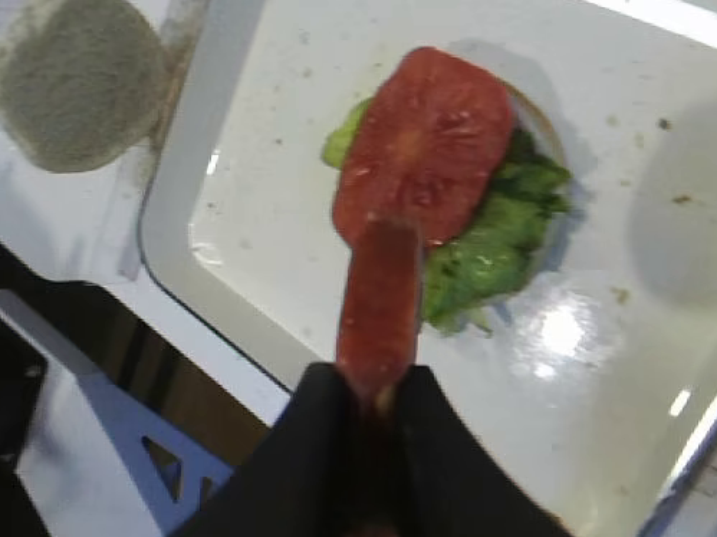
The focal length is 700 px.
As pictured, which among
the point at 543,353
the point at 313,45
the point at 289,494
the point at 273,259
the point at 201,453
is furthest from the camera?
the point at 201,453

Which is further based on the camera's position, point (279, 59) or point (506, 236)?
point (279, 59)

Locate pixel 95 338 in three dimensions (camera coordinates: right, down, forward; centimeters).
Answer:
(-55.7, 14.6, 151.8)

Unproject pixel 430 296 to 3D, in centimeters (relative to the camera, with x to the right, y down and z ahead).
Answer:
(2.6, 1.0, 25.5)

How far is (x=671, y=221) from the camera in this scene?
24.1 centimetres

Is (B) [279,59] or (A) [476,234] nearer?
(A) [476,234]

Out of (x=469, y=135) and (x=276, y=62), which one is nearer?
(x=469, y=135)

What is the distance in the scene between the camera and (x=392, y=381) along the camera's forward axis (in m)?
0.11

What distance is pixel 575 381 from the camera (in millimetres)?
264

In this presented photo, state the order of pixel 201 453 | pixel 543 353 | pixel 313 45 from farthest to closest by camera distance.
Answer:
pixel 201 453
pixel 313 45
pixel 543 353

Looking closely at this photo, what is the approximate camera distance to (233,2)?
0.31m

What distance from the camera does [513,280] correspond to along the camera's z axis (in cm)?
24.4

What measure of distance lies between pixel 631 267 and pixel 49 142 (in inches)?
10.04

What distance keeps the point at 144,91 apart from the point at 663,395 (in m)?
0.27

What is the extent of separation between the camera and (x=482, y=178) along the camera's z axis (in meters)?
0.24

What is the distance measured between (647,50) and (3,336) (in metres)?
0.44

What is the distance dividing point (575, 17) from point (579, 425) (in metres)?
0.15

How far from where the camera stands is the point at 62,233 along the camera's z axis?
1.385 feet

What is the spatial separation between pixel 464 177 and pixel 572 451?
0.367 ft

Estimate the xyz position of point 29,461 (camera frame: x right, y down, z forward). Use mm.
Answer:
(-228, 133, 505)

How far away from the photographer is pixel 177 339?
0.38m

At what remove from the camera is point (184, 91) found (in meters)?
0.32

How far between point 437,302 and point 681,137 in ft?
0.33
